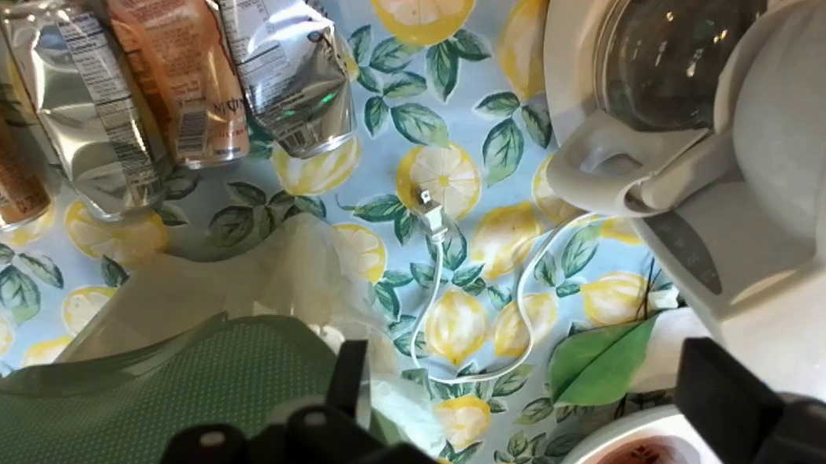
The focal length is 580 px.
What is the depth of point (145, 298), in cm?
43.1
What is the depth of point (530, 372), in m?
0.65
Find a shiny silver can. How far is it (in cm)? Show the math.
Pixel: (66, 56)
Opposite edges: (41, 125), (129, 84)
Apparent span = √((129 - 41)² + (125 - 84)²) = 97 px
Real span ≈ 6.7 cm
Distance from the camera = focal length × real span / apparent span = 580 × 6.7 / 97 = 40.1 cm
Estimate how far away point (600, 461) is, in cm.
71.1
